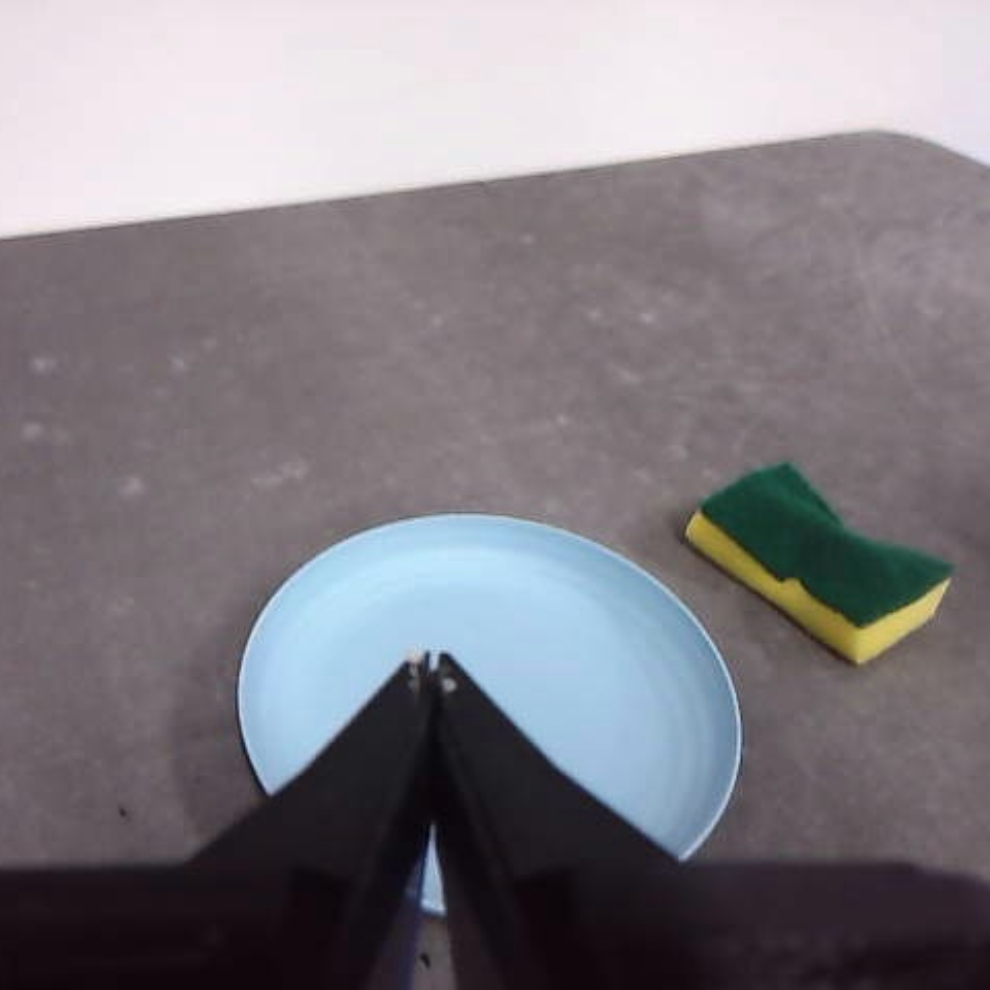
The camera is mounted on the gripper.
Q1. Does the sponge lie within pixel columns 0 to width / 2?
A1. no

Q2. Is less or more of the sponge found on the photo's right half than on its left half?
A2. more

